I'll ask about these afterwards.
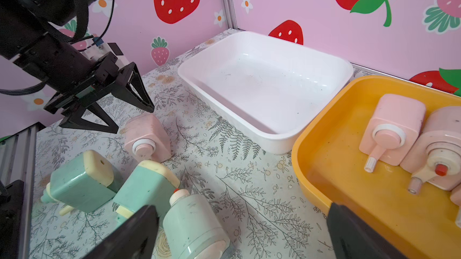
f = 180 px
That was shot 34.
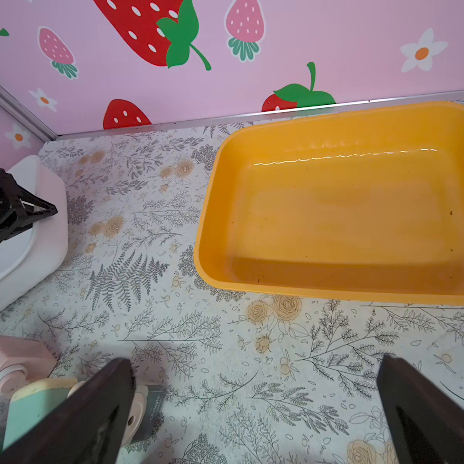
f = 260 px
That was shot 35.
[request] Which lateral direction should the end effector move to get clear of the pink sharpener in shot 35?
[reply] Right.
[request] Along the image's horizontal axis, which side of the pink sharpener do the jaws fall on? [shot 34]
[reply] Left.
